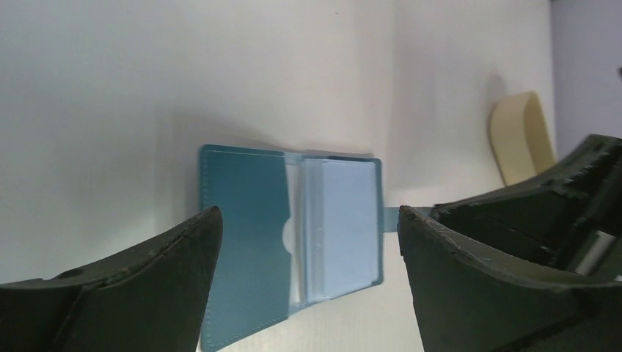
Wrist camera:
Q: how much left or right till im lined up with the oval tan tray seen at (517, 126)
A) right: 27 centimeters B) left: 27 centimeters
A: A
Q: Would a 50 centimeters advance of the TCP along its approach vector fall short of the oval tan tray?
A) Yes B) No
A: B
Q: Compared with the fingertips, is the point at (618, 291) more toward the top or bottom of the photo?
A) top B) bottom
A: B
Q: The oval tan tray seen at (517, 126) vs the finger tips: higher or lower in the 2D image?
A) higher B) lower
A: A
